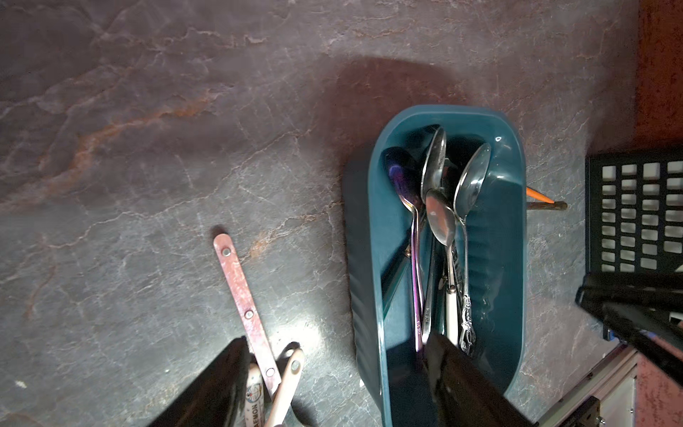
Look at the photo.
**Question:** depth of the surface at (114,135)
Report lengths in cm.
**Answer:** 14.4 cm.

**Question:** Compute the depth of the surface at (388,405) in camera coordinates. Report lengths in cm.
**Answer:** 16.0 cm.

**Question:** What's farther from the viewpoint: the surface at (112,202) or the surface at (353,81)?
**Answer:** The surface at (353,81).

